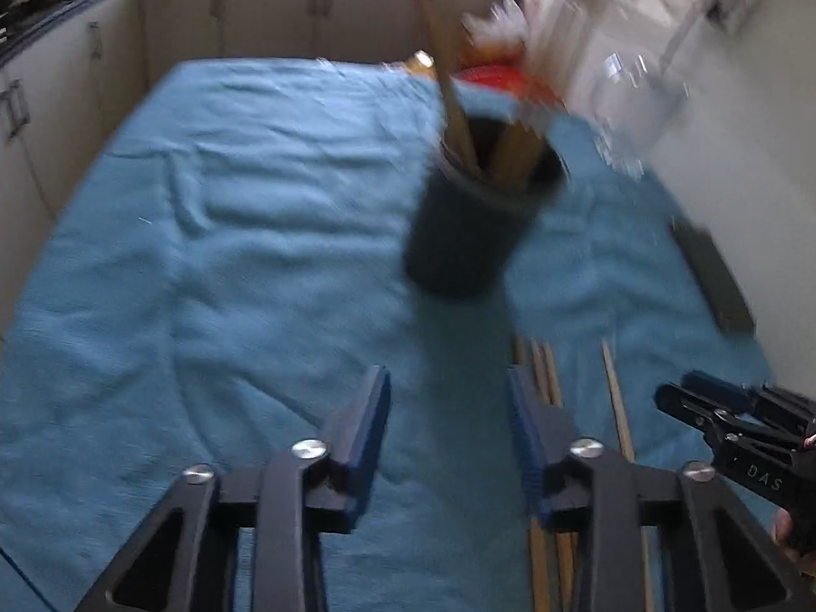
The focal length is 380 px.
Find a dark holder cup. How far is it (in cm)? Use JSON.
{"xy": [467, 228], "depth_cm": 20.9}
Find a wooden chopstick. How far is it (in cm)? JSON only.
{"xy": [608, 360], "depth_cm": 26.4}
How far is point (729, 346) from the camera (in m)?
0.321
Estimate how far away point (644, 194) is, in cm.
46.0
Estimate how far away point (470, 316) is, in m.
0.254
